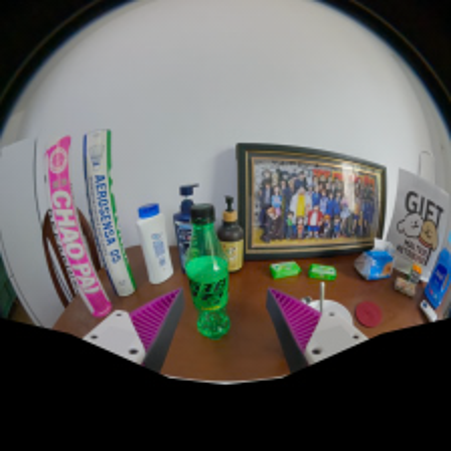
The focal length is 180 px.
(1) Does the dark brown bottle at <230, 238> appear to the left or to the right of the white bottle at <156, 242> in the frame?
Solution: right
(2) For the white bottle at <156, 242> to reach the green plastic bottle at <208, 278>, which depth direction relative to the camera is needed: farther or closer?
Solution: closer
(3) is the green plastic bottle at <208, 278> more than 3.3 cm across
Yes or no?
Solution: yes
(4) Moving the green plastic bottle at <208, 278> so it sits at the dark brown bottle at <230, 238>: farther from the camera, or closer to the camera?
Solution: farther
